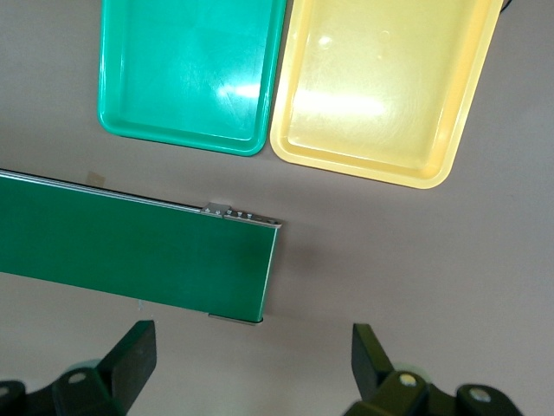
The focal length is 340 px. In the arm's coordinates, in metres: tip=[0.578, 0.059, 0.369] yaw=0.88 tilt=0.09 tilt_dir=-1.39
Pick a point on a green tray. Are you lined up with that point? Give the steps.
Green tray: at (187, 71)
Where the gripper would land: (284, 203)
Offset right in the image ≈ -0.142 m
Offset up in the image ≈ 0.199 m
Image right, in the arm's axes = (cos(yaw), sin(yaw)) = (cos(0.88), sin(0.88)) = (0.637, 0.771)
Image up, in the arm's axes = (-sin(yaw), cos(yaw)) = (-0.771, 0.637)
Move = offset right * image right + offset up * image up = -0.142 * (0.637, 0.771) + 0.199 * (-0.771, 0.637) = (-0.244, 0.017) m
Target = tip + move = (0.578, 0.059) + (-0.244, 0.017) = (0.334, 0.076) m
Distance to move = sqrt((-0.244)^2 + 0.017^2) = 0.245 m
Lined up (within 0.02 m)? 0.245 >= 0.02, so no
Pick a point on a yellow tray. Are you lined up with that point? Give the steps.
Yellow tray: at (379, 74)
Where the gripper would land: (284, 203)
Offset right in the image ≈ 0.138 m
Offset up in the image ≈ 0.189 m
Image right, in the arm's axes = (cos(yaw), sin(yaw)) = (cos(0.88), sin(0.88)) = (0.637, 0.771)
Image up, in the arm's axes = (-sin(yaw), cos(yaw)) = (-0.771, 0.637)
Move = offset right * image right + offset up * image up = 0.138 * (0.637, 0.771) + 0.189 * (-0.771, 0.637) = (-0.058, 0.227) m
Target = tip + move = (0.578, 0.059) + (-0.058, 0.227) = (0.520, 0.286) m
Distance to move = sqrt((-0.058)^2 + 0.227^2) = 0.234 m
Lined up (within 0.02 m)? 0.234 >= 0.02, so no
